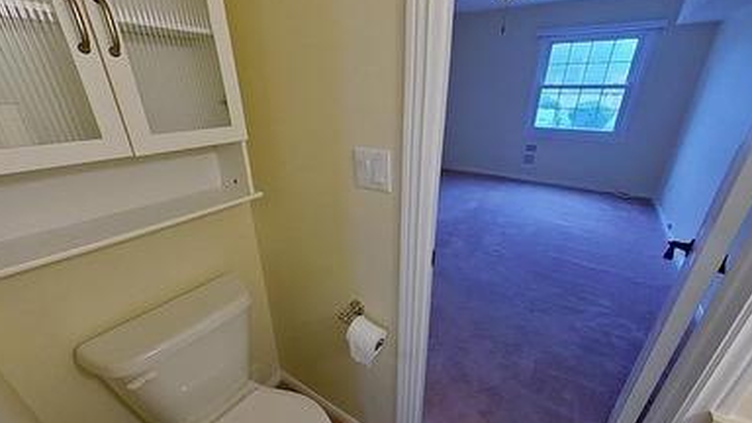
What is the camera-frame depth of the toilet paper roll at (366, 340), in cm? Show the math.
Edge pixels: (375, 322), (351, 357)
Physical span across the view ≈ 13.3 cm
Span in pixels = √((375 − 351)² + (357 − 322)²) = 42 px
Focal length ≈ 340 px
Distance from the camera = focal length × physical span ÷ span in pixels = 340 × 13.3 ÷ 42 = 107.7 cm
